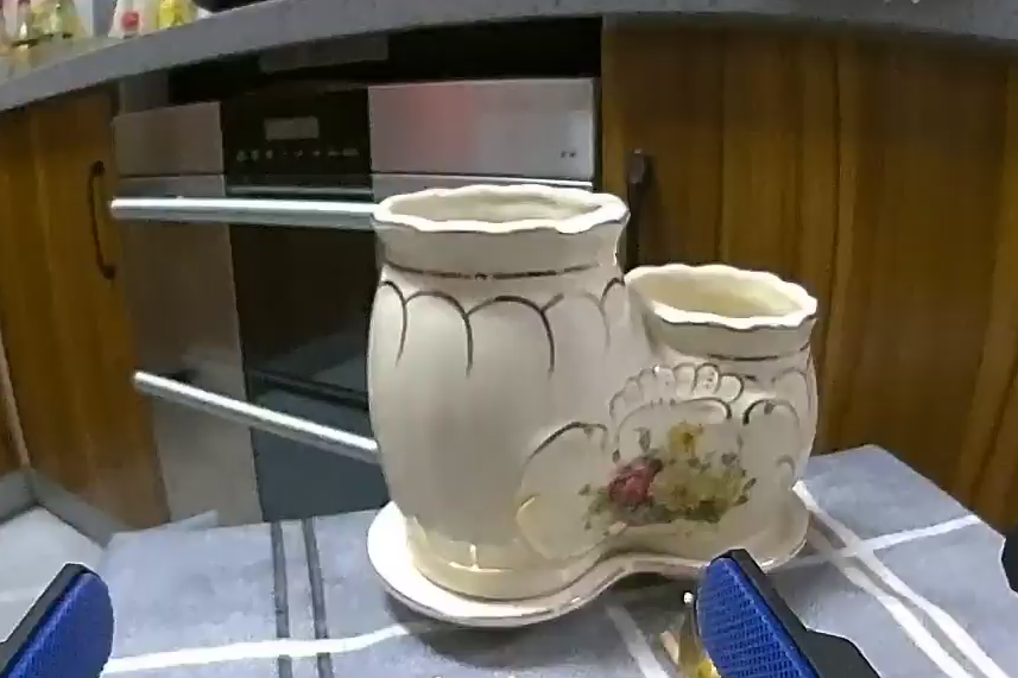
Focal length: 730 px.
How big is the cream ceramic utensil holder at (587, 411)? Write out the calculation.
Physical size ≈ 14.5 cm
Edge pixels: (592, 191), (592, 600)
Size in the image = 600 - 191 = 409 px
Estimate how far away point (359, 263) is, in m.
0.650
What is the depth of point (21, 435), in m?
1.225
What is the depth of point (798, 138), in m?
0.412
